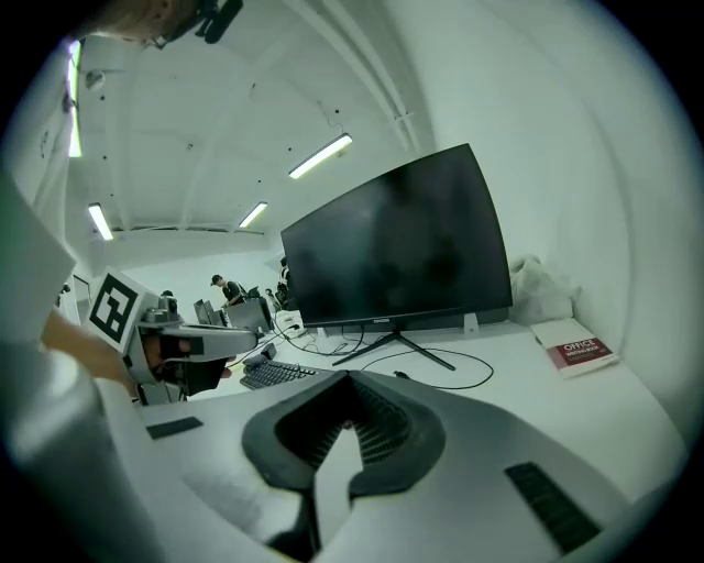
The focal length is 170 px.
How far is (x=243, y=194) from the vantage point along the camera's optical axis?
2.96m

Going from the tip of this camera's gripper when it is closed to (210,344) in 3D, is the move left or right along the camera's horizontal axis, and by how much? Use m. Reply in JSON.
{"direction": "left", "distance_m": 0.137}

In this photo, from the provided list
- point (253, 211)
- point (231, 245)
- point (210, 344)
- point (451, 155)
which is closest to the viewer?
point (210, 344)

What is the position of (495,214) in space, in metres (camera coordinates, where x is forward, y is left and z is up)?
(0.257, -0.287, 0.139)

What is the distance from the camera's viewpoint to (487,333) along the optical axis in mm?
363

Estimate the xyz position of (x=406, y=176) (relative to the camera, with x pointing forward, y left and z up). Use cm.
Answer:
(33.0, -12.4, 24.6)

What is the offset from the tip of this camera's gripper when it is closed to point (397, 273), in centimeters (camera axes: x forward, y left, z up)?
(27.4, -11.4, 7.9)

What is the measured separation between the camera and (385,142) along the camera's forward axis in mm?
2298

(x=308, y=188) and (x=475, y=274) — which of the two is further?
(x=308, y=188)

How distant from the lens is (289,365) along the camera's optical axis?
18.59 inches

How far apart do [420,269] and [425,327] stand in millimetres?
227

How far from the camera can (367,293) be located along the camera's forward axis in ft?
1.41

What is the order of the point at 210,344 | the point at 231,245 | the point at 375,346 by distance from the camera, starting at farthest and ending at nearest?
the point at 231,245 → the point at 375,346 → the point at 210,344

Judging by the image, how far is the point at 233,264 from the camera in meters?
3.97

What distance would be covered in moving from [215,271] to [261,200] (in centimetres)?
214.6

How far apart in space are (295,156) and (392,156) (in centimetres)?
170.6

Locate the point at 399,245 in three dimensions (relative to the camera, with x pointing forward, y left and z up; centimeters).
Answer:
(36.7, -11.0, 8.9)

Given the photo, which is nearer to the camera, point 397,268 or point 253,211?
point 397,268

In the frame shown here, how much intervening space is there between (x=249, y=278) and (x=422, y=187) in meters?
4.93

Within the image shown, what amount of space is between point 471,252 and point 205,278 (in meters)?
4.94

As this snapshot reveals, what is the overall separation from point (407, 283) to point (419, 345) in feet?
0.63

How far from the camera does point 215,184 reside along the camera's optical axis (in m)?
2.31

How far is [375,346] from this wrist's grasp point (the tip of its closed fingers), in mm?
404

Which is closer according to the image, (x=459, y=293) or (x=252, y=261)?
(x=459, y=293)

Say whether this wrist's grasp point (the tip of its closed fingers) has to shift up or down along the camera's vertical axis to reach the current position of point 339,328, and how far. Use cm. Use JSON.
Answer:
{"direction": "down", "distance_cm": 13.0}

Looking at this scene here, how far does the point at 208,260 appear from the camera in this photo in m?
3.47

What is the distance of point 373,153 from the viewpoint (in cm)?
250.5
